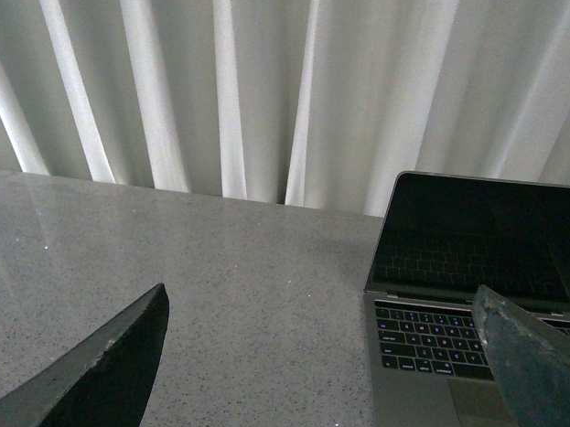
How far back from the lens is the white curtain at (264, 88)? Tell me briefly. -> 61.3 centimeters or so.
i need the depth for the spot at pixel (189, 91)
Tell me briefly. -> Depth: 66.0 centimeters.
